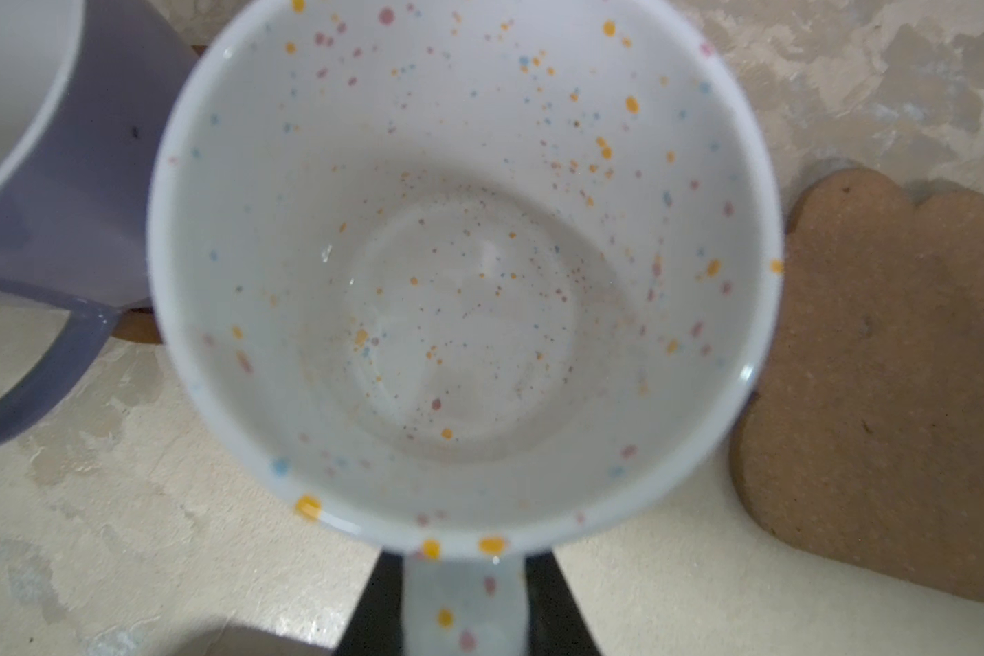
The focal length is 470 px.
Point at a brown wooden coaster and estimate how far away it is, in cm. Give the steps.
Position in the image: (934, 383)
Edges: (878, 571), (979, 193)
Span in the image = sqrt((979 - 878)**2 + (571 - 193)**2) = 391 px
Actual span ~ 12.1 cm
Distance from the camera = focal length * actual span / span in the image = 470 * 12.1 / 391 = 14.5 cm
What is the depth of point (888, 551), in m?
0.141
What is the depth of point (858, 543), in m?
0.142
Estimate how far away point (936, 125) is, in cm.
16.9
